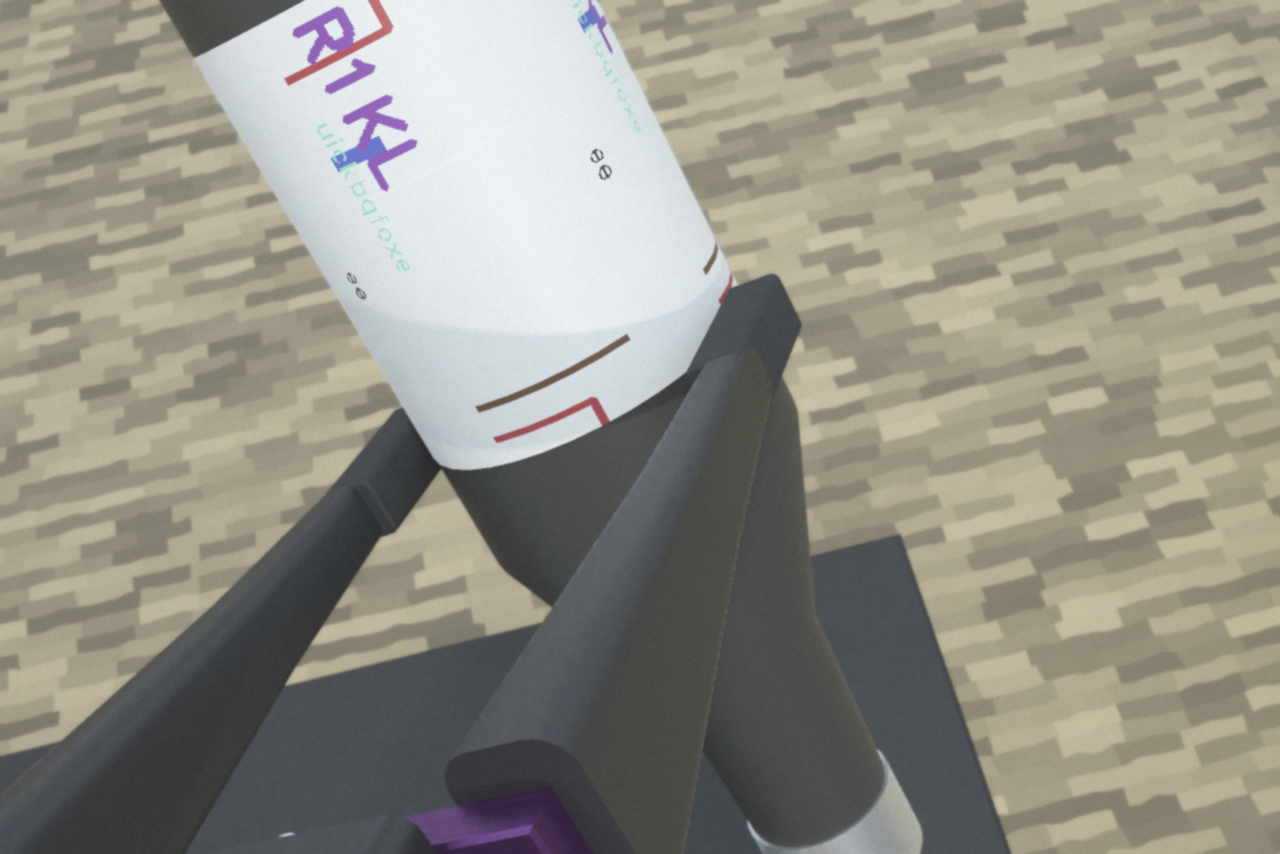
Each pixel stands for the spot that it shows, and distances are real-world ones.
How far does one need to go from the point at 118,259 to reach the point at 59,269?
6.7 cm

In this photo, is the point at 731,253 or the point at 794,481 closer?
the point at 794,481

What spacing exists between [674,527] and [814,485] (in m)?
1.280

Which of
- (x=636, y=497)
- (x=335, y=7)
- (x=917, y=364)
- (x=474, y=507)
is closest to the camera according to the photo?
(x=636, y=497)

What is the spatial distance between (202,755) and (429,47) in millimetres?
102

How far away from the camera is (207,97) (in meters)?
1.776

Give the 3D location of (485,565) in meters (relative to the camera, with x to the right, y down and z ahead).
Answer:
(-0.147, 0.131, 1.437)

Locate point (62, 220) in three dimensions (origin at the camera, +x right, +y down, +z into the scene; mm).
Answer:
(-650, -233, 1705)

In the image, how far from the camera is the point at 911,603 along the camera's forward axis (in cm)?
50.6

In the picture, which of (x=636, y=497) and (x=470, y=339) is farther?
(x=470, y=339)

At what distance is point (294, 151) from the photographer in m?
0.223

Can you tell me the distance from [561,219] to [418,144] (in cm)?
2.3

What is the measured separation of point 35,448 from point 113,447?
8.4cm

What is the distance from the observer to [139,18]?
6.082 ft

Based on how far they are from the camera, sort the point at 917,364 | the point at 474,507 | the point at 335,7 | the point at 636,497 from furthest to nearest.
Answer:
the point at 917,364 > the point at 474,507 > the point at 335,7 > the point at 636,497

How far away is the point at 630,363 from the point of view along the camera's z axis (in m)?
0.232

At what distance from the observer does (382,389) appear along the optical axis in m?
1.548

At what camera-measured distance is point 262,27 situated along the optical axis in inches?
8.37

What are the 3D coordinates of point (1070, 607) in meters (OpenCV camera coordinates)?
(0.386, 0.162, 1.357)

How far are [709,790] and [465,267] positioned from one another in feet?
0.974

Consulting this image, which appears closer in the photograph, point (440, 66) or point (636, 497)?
point (636, 497)

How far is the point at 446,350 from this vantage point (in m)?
0.231

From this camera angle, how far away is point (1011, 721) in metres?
1.311
